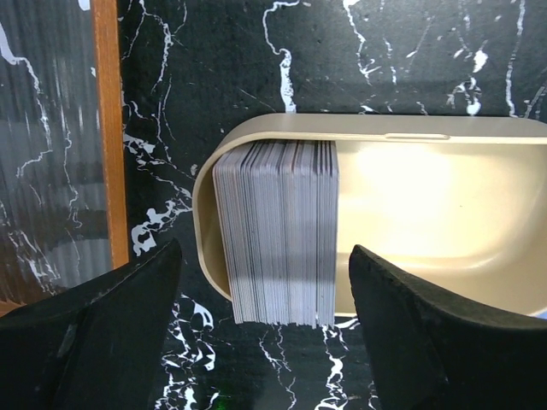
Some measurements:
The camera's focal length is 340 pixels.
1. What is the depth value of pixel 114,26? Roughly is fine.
14 centimetres
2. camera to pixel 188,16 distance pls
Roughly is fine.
16 centimetres
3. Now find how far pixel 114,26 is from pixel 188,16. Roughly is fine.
4 centimetres
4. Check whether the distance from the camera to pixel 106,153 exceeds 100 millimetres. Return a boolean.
True
